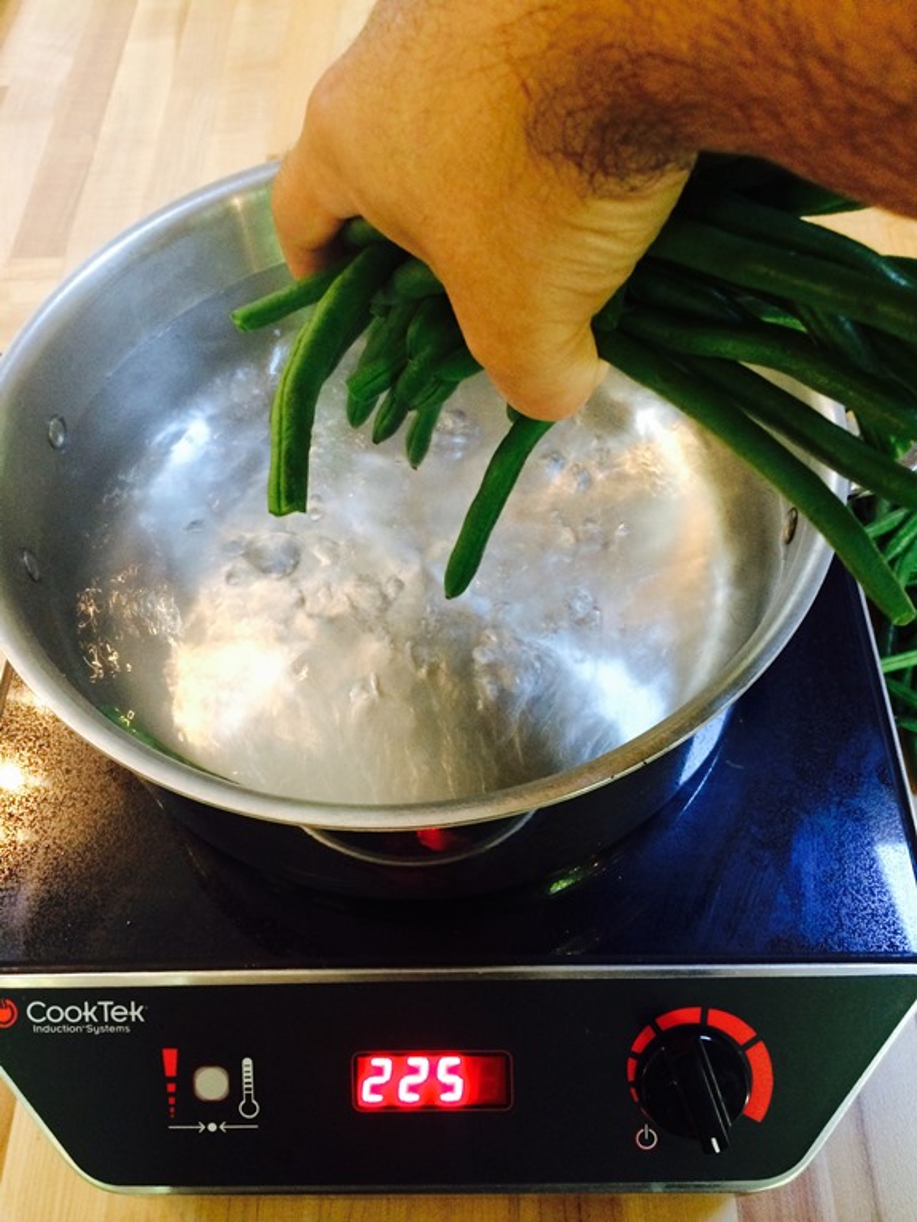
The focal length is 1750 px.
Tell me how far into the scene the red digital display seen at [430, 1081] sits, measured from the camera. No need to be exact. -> Its depth is about 60 centimeters.
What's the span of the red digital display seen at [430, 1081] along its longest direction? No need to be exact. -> close to 5 centimeters
